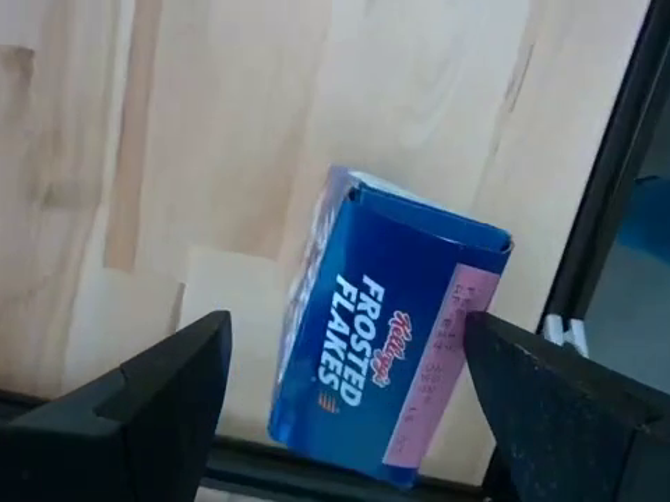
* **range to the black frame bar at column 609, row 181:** 22.8 centimeters
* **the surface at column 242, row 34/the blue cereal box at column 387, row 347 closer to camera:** The blue cereal box at column 387, row 347
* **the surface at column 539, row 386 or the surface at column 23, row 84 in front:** The surface at column 539, row 386
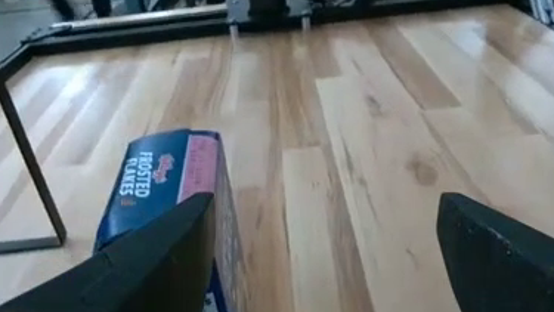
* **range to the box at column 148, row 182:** 17.4 centimeters
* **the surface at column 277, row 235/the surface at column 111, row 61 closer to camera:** The surface at column 277, row 235
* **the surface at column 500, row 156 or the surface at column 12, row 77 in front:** The surface at column 500, row 156
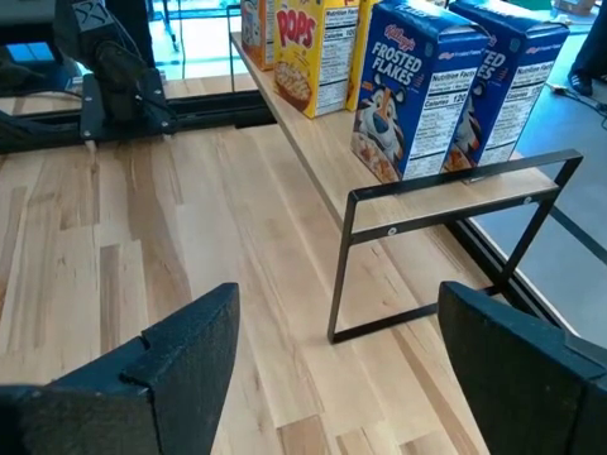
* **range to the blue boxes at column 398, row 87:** 28.4 centimeters
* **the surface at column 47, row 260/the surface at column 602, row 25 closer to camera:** The surface at column 47, row 260
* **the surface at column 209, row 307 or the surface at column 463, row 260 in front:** The surface at column 209, row 307
